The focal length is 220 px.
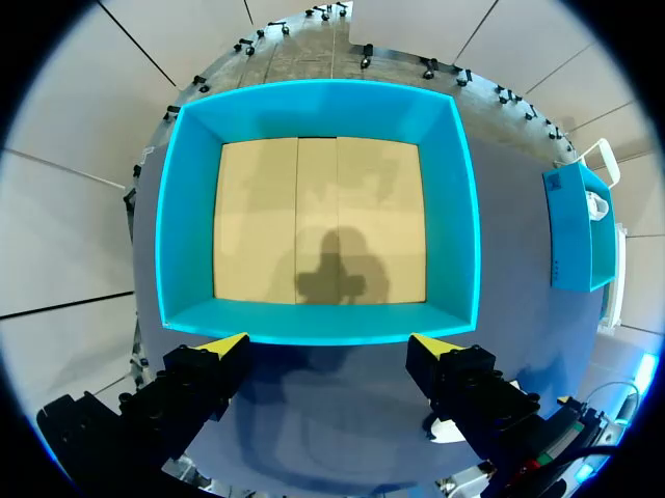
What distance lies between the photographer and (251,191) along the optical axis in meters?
0.339

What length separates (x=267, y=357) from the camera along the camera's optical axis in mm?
342

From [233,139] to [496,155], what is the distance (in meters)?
0.539

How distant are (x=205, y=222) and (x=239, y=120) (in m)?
0.172

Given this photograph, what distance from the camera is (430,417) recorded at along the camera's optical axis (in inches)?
13.55

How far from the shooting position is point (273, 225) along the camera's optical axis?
1.115 feet

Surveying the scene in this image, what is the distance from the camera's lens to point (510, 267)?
34.5cm

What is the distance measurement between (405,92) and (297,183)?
21.6cm

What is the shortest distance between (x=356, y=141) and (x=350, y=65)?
1.426 metres

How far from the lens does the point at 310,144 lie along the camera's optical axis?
339 mm

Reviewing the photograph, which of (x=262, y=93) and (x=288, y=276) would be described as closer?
(x=262, y=93)

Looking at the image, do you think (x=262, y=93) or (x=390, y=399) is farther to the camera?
(x=390, y=399)

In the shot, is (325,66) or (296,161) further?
(325,66)

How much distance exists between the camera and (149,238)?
339 mm

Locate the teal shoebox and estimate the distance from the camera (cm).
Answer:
(186, 206), 25.7 cm

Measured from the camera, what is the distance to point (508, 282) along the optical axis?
34.5 centimetres

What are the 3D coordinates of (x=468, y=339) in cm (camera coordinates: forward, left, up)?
(34.5, -26.8, -16.8)

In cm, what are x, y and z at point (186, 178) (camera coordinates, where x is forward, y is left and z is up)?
(24.7, 20.2, 10.6)
